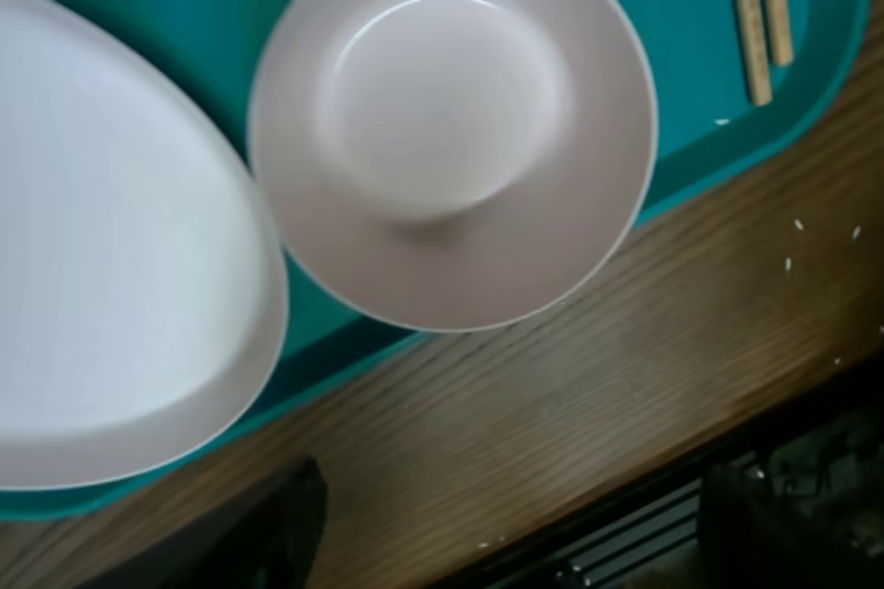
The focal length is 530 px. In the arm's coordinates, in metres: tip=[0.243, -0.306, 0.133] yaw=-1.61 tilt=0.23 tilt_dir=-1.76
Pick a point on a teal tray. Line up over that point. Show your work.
Teal tray: at (197, 38)
Where the gripper would land: (437, 230)
Gap right in the image ≈ -0.072 m
Gap up in the image ≈ 0.067 m
Image right, in the arm's axes = (cos(yaw), sin(yaw)) = (cos(-1.61), sin(-1.61)) = (-0.039, -0.999)
Image up, in the arm's axes = (-sin(yaw), cos(yaw)) = (0.999, -0.039)
Move = gap right × image right + gap up × image up = -0.072 × (-0.039, -0.999) + 0.067 × (0.999, -0.039) = (0.070, 0.069) m
Goal = tip + move = (0.243, -0.306) + (0.070, 0.069) = (0.313, -0.237) m
Length of the move = √(0.070² + 0.069²) = 0.098 m
Lined up before moving (within 0.02 m)? 0.098 ≥ 0.02, so no
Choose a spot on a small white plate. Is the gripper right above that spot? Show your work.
Small white plate: at (455, 113)
Where the gripper would land: (437, 230)
Gap right in the image ≈ 0.009 m
Gap up in the image ≈ 0.042 m
Image right, in the arm's axes = (cos(yaw), sin(yaw)) = (cos(-1.61), sin(-1.61)) = (-0.039, -0.999)
Image up, in the arm's axes = (-sin(yaw), cos(yaw)) = (0.999, -0.039)
Move = gap right × image right + gap up × image up = 0.009 × (-0.039, -0.999) + 0.042 × (0.999, -0.039) = (0.042, -0.011) m
Goal = tip + move = (0.243, -0.306) + (0.042, -0.011) = (0.285, -0.317) m
Length of the move = √(0.042² + (-0.011)²) = 0.043 m
Lined up (within 0.02 m)? 0.043 ≥ 0.02, so no
